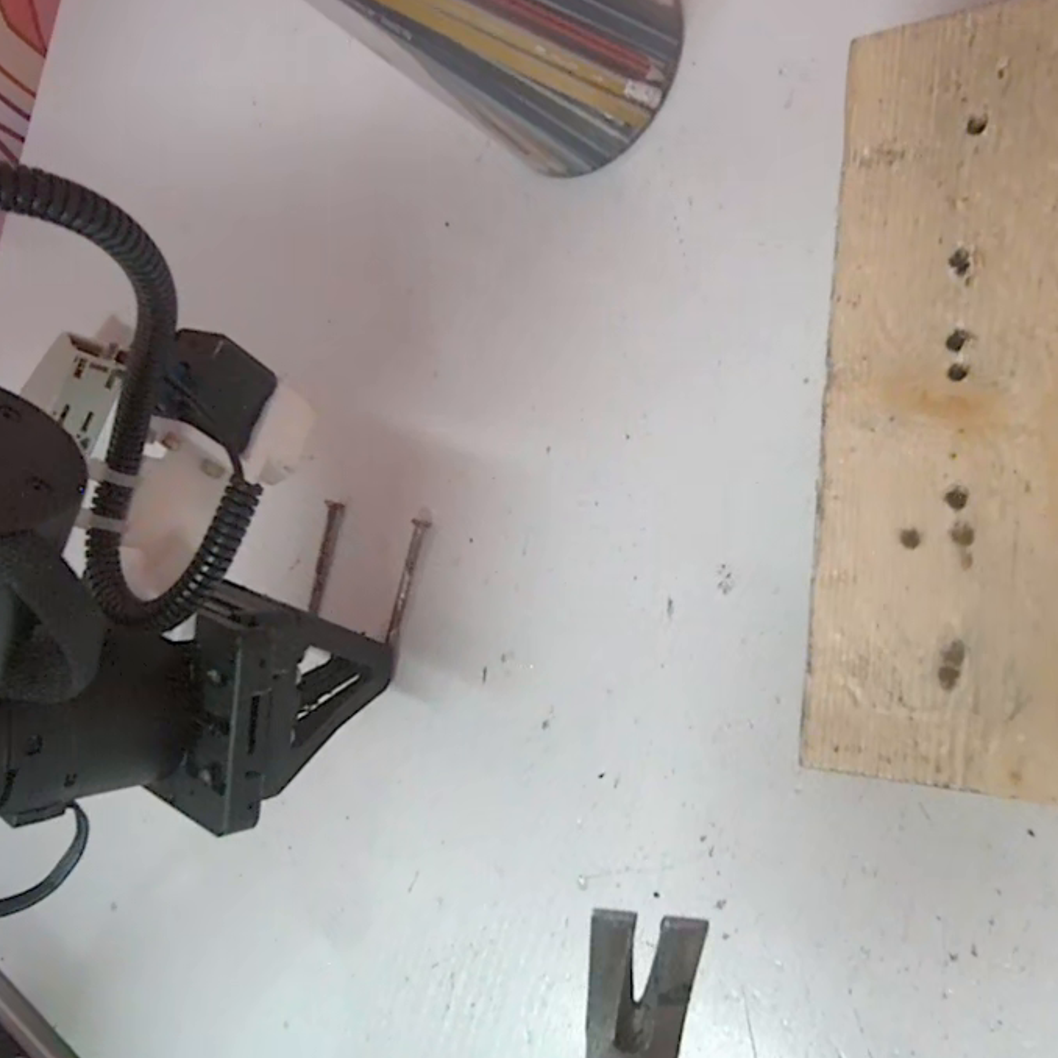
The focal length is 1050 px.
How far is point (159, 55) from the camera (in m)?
0.591
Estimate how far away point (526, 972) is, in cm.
38.6
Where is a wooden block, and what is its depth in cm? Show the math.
Position in the image: (974, 381)
Edges: (960, 787), (984, 8)
Apparent size = √((984 − 960)² + (787 − 8)²) = 779 px
Real size ≈ 20.0 cm
Distance from the camera = focal length × real size / apparent size = 1050 × 20.0 / 779 = 27.0 cm
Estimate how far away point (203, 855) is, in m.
0.493
